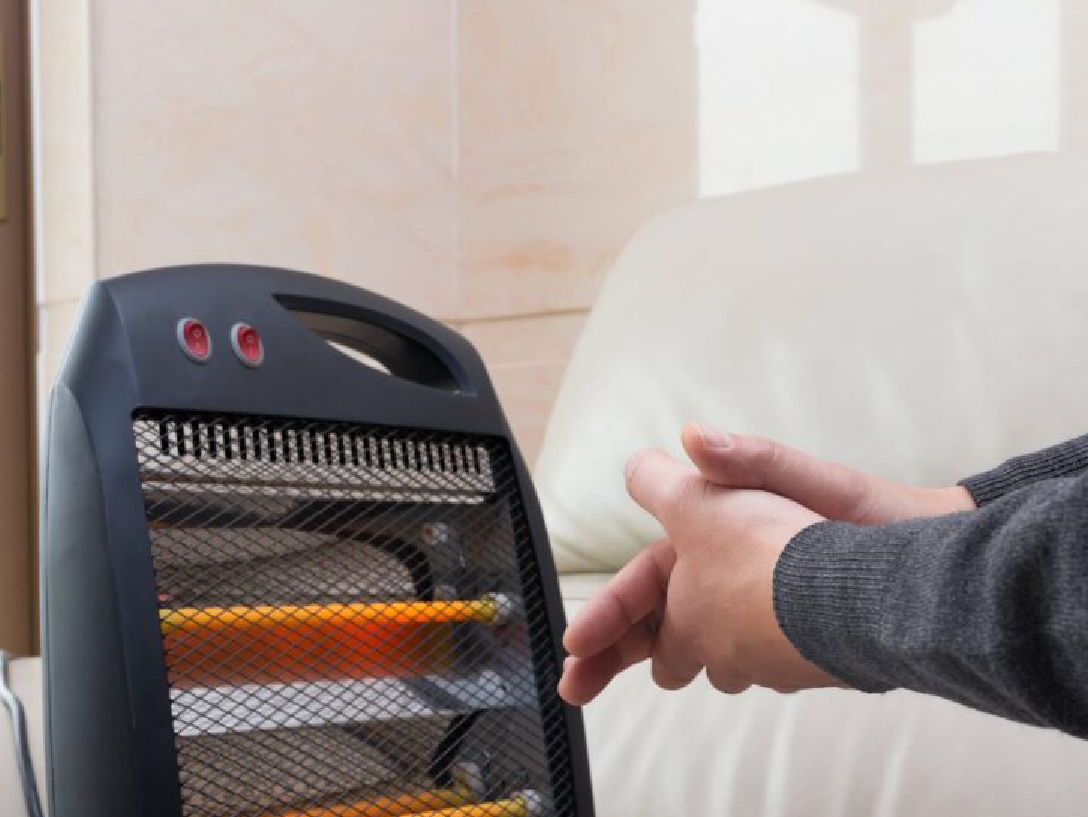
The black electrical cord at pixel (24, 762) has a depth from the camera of 120.5 centimeters.
